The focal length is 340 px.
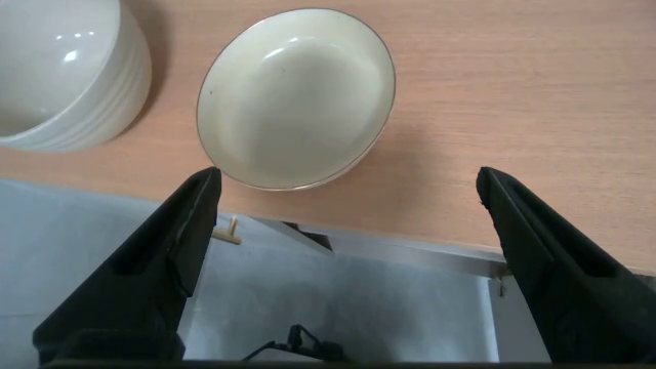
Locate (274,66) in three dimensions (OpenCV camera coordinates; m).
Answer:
(-0.049, -0.108, 0.303)

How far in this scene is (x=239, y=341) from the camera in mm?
1020

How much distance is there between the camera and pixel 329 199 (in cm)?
25.4

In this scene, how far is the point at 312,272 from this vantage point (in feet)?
3.259

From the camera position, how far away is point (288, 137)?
0.279 metres

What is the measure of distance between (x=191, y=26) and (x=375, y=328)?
2.746 feet

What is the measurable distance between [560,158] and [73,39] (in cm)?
42.5

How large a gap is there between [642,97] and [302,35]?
25.9 cm

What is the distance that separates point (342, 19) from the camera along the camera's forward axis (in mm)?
275

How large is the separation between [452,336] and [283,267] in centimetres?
50.3

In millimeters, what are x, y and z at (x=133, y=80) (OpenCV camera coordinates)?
(-154, -83, 262)

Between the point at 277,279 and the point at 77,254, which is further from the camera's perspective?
the point at 277,279

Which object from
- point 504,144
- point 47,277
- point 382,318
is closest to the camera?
point 504,144

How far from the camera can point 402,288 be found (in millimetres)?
911

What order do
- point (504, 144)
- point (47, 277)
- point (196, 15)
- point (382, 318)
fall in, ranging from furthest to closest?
point (382, 318)
point (47, 277)
point (196, 15)
point (504, 144)

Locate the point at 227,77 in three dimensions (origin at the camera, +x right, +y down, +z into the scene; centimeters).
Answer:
(-8.9, -9.5, 29.3)

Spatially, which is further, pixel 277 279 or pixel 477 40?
pixel 277 279

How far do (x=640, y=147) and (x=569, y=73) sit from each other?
71mm

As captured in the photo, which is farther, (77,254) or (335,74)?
(77,254)

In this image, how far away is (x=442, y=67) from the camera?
0.277 m

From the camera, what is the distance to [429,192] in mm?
240

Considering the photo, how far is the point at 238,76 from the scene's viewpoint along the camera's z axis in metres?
0.299

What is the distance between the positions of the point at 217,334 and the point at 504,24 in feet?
3.585
